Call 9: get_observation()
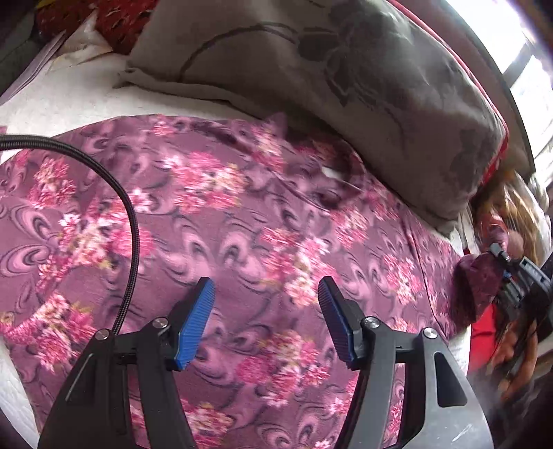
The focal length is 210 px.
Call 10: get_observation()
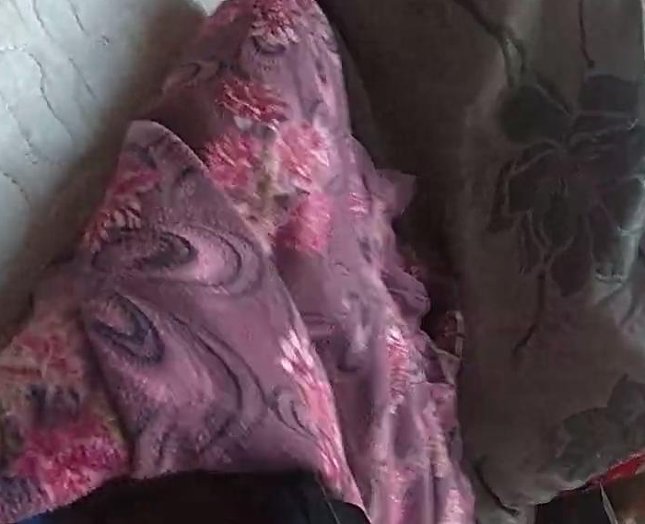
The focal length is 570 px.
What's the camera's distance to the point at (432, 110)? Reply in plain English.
Close to 32.3 cm.
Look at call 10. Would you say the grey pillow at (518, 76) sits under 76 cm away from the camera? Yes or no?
yes
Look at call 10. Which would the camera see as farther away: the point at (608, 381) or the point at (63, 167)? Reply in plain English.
Probably the point at (608, 381).
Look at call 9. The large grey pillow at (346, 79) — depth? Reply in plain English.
It's 16.8 cm away.
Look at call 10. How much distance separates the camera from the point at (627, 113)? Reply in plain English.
The camera is 29.7 cm from the point at (627, 113).
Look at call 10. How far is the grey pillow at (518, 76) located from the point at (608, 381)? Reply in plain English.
Somewhere around 22.1 cm.
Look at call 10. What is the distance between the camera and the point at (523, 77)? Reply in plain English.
Estimated at 31.0 cm.
